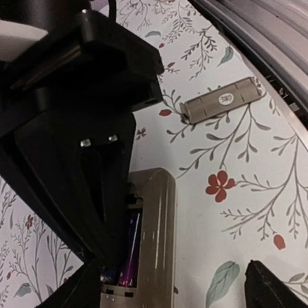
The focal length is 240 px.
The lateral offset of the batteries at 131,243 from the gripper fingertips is 2 centimeters to the left.
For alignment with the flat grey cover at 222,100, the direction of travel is right.
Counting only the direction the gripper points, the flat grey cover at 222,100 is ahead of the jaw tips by 11 centimeters.
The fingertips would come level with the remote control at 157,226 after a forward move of 4 centimeters.
